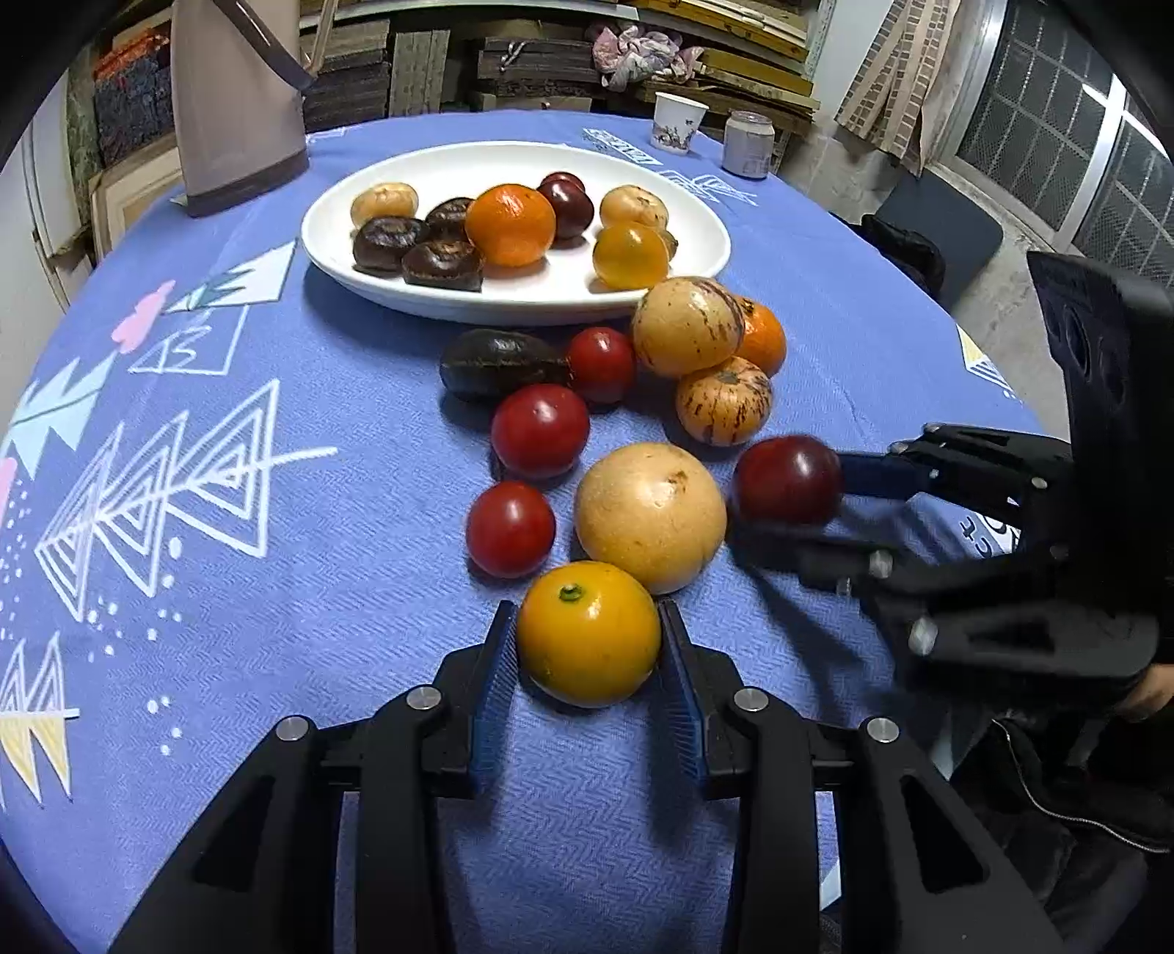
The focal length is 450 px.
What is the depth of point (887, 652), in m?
0.14
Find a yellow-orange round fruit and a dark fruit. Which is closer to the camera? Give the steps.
Yellow-orange round fruit: at (588, 633), depth ≈ 9.7 cm
Dark fruit: at (500, 364), depth ≈ 13.9 cm
Compare the depths: 9.7 < 13.9
Closer: yellow-orange round fruit
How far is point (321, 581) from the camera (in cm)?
12.3
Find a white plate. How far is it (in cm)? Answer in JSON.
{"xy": [441, 166], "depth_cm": 26.5}
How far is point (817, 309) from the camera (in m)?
0.27
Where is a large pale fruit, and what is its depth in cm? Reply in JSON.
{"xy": [650, 518], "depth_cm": 11.9}
